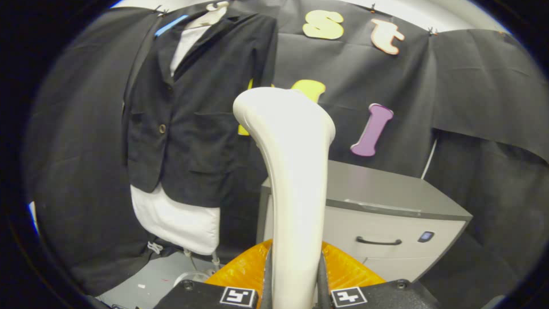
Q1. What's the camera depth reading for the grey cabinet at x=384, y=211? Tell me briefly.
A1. 299 mm from the camera.

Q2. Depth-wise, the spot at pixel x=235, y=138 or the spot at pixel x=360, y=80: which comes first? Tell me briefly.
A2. Going with the spot at pixel x=235, y=138.

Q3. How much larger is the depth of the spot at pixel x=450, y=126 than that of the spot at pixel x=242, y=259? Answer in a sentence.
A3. The spot at pixel x=450, y=126 is 416 mm farther back.

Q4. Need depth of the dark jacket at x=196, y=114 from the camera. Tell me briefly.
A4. Maybe 393 mm.

